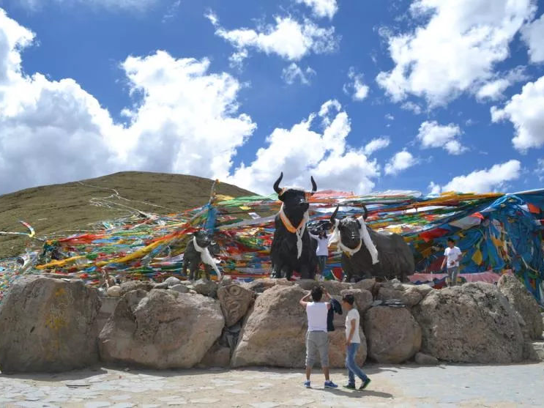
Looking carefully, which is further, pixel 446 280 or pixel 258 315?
pixel 446 280

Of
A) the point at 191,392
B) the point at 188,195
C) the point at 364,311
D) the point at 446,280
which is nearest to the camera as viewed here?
the point at 191,392

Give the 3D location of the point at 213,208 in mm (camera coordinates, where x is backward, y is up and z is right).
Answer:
(-16141, -144, -1904)

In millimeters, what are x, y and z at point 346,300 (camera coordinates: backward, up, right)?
(-6224, -1219, 942)

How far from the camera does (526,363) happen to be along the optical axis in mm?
7952

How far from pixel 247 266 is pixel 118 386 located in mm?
8887

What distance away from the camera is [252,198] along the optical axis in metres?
16.3

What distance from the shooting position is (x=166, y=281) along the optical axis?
9.50 meters

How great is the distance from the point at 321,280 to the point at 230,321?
196 centimetres

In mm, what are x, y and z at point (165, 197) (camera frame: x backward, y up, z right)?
(-49328, 650, -10610)

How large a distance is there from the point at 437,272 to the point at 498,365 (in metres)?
6.53

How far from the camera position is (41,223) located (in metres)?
36.1

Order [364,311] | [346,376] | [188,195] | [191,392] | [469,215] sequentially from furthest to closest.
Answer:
[188,195]
[469,215]
[364,311]
[346,376]
[191,392]

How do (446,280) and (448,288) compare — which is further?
(446,280)

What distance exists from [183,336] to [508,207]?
10592 millimetres

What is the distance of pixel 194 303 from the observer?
8.20m

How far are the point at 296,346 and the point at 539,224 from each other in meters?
9.75

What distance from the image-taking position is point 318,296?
6327 millimetres

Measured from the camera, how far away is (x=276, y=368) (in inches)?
305

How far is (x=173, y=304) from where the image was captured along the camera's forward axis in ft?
26.5

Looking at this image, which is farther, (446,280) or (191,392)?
(446,280)

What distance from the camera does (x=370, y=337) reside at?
8202 mm

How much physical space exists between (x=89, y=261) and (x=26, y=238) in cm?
1819
